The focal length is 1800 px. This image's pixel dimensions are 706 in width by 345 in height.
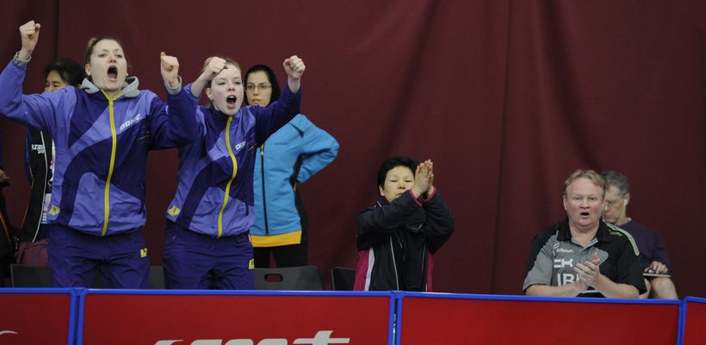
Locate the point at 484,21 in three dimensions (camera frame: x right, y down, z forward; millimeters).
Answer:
(910, -1047, 12500)

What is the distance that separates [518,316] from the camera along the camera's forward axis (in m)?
6.69

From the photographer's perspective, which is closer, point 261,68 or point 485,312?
point 485,312

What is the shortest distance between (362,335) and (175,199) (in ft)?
7.69

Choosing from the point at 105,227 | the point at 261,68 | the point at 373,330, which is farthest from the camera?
the point at 261,68

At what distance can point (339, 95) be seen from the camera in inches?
490

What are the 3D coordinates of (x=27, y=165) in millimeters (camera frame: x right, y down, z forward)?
(-1821, -41, 10102)

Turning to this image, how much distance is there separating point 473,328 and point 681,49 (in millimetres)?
6352

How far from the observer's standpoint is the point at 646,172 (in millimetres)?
12594

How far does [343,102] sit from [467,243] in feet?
4.28

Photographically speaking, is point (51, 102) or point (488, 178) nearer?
point (51, 102)

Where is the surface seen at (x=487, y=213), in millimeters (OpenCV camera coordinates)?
(937, 284, 12539)

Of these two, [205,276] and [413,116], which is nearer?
[205,276]

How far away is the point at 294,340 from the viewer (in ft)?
21.3

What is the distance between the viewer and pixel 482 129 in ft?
41.0

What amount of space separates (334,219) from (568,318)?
5891 millimetres

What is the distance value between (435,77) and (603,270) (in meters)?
3.99

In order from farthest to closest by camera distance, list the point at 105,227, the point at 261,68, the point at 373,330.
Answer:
the point at 261,68, the point at 105,227, the point at 373,330

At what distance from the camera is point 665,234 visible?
1253 cm

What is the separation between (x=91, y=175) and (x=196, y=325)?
1919 millimetres

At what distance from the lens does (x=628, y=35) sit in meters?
12.5

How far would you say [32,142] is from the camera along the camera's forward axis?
9.93 meters

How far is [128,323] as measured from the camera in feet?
20.5
